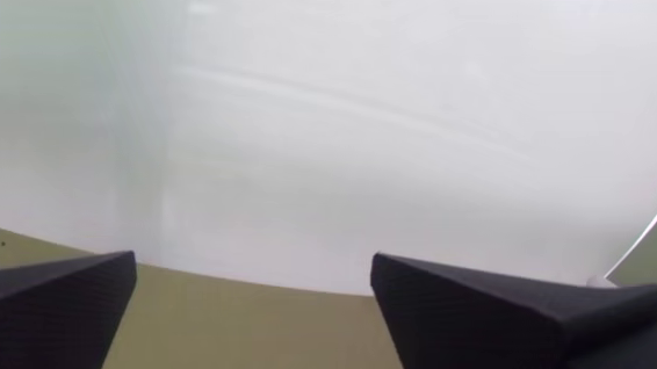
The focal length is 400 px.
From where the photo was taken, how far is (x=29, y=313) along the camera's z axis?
0.05 m

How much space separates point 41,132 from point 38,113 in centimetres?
3.6

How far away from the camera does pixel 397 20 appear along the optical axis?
45.2 centimetres

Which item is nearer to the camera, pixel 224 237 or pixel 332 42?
pixel 332 42

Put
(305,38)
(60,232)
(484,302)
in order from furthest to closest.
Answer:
(60,232), (305,38), (484,302)

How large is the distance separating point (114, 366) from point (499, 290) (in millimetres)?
474

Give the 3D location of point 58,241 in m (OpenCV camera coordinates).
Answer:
(-0.496, 0.116, 0.619)

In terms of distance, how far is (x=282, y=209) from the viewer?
623 millimetres

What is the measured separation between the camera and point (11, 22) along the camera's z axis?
14.36 inches

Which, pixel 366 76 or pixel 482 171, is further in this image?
pixel 482 171

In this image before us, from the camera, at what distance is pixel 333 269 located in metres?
0.73

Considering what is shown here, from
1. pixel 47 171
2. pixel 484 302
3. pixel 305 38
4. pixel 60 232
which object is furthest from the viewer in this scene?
pixel 60 232

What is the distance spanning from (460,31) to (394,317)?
1.505 feet

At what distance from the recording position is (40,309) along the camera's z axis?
55mm

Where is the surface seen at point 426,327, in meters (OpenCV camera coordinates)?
(0.023, 0.033, 0.086)

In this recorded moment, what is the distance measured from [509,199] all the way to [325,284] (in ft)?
1.25

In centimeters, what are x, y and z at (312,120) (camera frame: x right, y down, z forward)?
(-2.0, -8.5, 52.9)

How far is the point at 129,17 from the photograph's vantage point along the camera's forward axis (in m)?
0.40

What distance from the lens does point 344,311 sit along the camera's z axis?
0.59 meters

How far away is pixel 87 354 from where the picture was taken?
0.237 ft

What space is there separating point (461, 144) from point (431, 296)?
541 mm

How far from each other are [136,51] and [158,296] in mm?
324

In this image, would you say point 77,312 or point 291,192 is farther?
point 291,192
